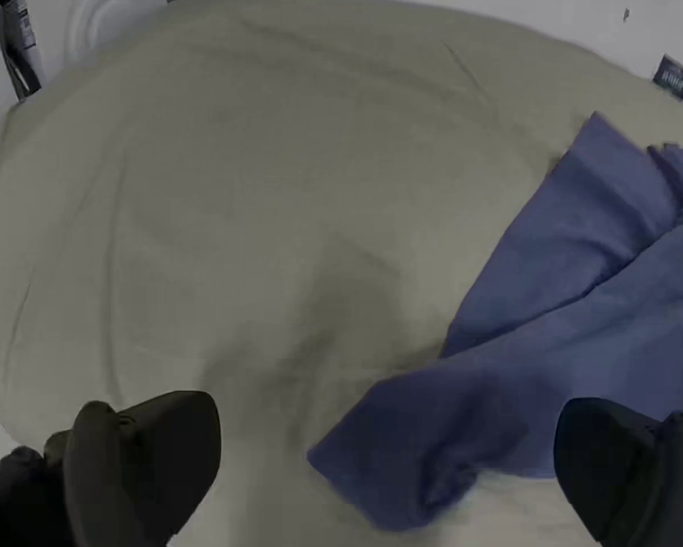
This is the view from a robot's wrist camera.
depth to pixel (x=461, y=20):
573 millimeters
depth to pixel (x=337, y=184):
211 millimeters
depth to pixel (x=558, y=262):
176 millimeters
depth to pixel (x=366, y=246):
184 millimeters
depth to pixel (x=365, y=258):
180 millimeters
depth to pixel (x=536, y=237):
186 millimeters
